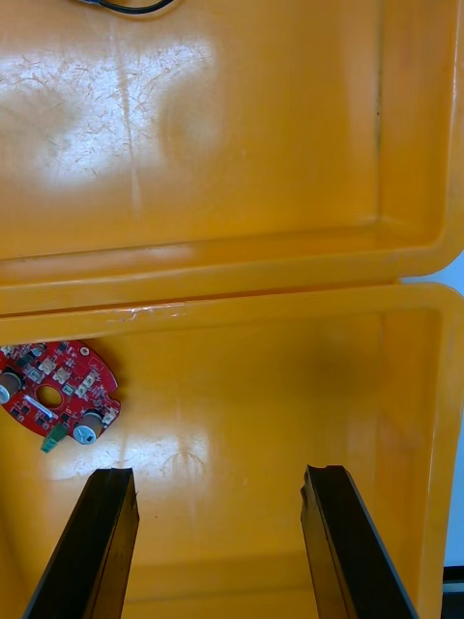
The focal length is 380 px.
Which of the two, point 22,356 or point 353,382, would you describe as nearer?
point 22,356

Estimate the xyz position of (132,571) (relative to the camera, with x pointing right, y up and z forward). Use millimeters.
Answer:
(-77, -232, 321)

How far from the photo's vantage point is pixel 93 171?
23.3cm

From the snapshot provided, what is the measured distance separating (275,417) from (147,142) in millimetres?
208

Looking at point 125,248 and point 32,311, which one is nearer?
point 32,311

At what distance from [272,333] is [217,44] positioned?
180 mm

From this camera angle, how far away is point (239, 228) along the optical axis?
24.4cm

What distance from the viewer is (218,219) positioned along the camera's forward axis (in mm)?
242

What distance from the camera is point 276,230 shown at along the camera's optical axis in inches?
9.63

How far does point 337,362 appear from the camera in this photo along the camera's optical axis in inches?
10.64

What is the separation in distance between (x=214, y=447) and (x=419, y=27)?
0.29m

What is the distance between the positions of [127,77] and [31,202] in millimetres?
96

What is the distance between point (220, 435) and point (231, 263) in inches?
6.10

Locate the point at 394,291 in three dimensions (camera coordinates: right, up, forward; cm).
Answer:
(8.7, 0.4, 19.0)

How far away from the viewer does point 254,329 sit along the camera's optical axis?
0.26 m

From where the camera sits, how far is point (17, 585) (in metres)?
0.32

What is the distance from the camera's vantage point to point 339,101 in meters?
0.23

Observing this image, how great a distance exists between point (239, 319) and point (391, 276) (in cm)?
7.9

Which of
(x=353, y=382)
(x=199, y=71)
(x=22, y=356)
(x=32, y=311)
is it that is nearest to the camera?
(x=32, y=311)

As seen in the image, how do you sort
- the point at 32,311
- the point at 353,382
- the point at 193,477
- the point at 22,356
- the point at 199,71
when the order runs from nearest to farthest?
the point at 32,311
the point at 199,71
the point at 22,356
the point at 353,382
the point at 193,477

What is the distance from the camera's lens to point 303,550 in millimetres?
319

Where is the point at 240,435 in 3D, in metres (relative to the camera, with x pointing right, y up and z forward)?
(0.013, -0.102, 0.285)
